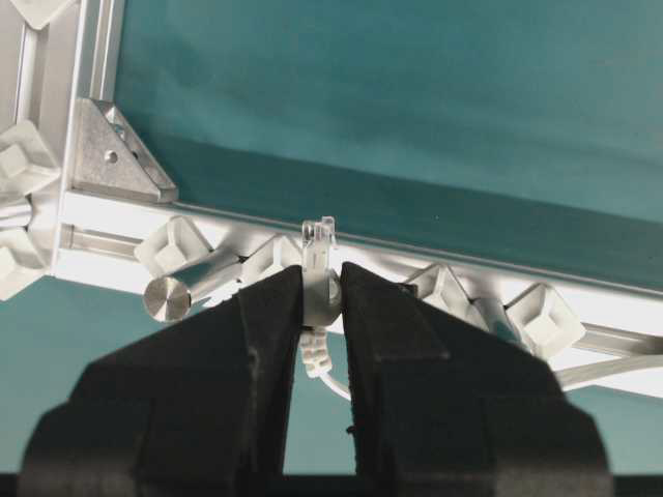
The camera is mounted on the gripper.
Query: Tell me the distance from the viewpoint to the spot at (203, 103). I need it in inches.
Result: 9.4 in
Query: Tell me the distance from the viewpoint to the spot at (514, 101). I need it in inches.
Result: 8.9 in
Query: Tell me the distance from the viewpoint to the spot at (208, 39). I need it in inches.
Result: 9.2 in
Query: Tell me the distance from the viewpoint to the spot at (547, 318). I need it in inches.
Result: 7.7 in
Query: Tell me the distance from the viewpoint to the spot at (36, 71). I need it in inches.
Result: 8.4 in
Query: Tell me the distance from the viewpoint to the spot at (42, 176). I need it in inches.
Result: 8.4 in
